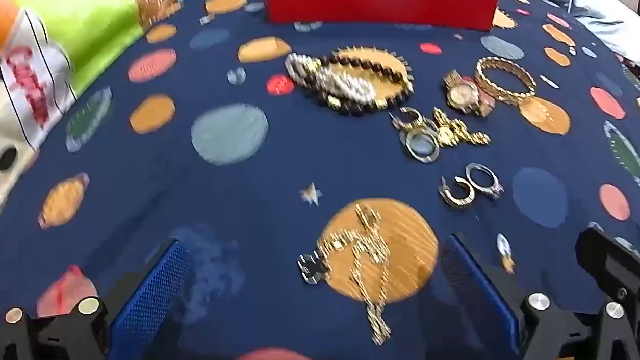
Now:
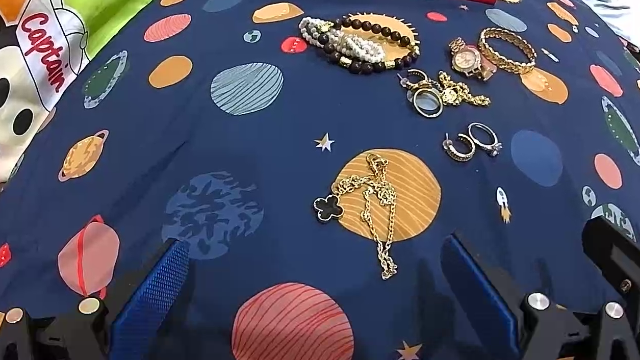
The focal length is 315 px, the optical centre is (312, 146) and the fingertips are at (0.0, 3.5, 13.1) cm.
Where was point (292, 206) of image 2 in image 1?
[276, 266]
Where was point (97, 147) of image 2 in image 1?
[77, 193]
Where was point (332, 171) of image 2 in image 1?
[319, 225]
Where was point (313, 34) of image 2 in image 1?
[300, 74]
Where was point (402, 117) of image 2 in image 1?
[395, 162]
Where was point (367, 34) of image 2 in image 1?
[357, 71]
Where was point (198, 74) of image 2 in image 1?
[180, 117]
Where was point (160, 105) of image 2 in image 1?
[141, 149]
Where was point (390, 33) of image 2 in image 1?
[381, 68]
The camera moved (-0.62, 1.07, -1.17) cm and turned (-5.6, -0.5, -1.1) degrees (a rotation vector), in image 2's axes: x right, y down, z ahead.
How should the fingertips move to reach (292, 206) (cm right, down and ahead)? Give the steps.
Match in image 1: (276, 266)
Lens distortion: too large to triangulate
Depth by eye ≈ 14.7 cm
Right of the camera = (x - centre x) * depth / focal length = (292 - 312) * 14.7 / 315 = -0.9 cm
Down from the camera = (y - centre y) * depth / focal length = (206 - 146) * 14.7 / 315 = 2.8 cm
Offset = (right, down, depth) - fingertips = (-0.9, 2.8, 14.7) - (0.0, 3.5, 13.1) = (-0.9, -0.7, 1.6) cm
Between the fingers? no
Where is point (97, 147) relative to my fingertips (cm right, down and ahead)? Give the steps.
Match in image 1: (77, 193)
Lens distortion: too large to triangulate
Depth by eye ≈ 17.3 cm
Right of the camera ≈ -14.2 cm
Down from the camera ≈ 0.1 cm
Offset = (right, down, depth) - fingertips = (-14.2, 0.1, 17.3) - (0.0, 3.5, 13.1) = (-14.2, -3.4, 4.2) cm
Between the fingers? no
